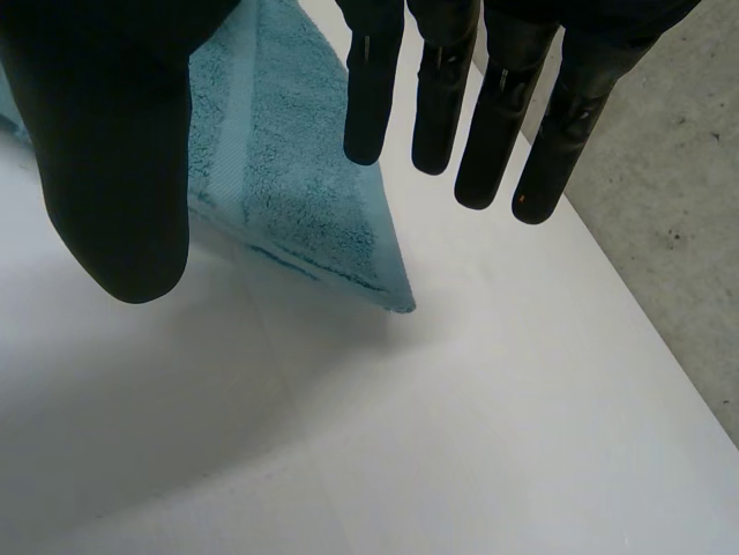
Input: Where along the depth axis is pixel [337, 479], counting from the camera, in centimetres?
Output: Close to 16.3cm.
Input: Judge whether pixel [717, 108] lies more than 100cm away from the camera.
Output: no
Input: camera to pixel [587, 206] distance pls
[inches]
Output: Depth: 23.7in.
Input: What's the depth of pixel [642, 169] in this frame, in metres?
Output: Maybe 0.556m.
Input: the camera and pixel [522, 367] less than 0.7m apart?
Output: yes
